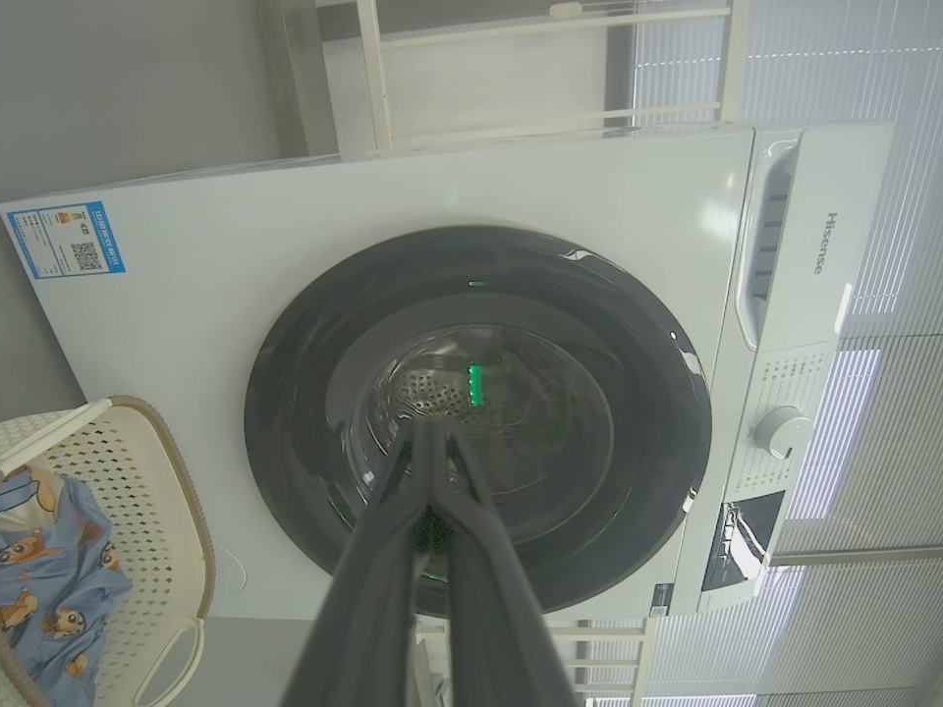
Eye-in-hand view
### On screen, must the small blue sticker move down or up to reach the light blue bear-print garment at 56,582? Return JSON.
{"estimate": "down"}

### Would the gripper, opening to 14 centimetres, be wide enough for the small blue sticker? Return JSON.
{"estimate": true}

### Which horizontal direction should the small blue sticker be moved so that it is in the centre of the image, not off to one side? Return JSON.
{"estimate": "right"}

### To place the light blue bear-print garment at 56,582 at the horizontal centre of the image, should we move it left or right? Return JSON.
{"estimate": "right"}

